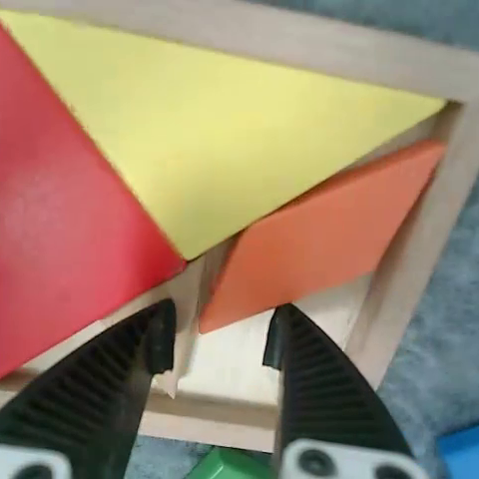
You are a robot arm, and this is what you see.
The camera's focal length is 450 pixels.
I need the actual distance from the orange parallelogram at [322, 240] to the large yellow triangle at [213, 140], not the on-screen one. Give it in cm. 4.4 cm
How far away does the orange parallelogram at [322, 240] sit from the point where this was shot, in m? 0.132 m
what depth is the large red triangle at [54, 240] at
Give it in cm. 14.3 cm
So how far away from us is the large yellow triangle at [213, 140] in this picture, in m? 0.124 m
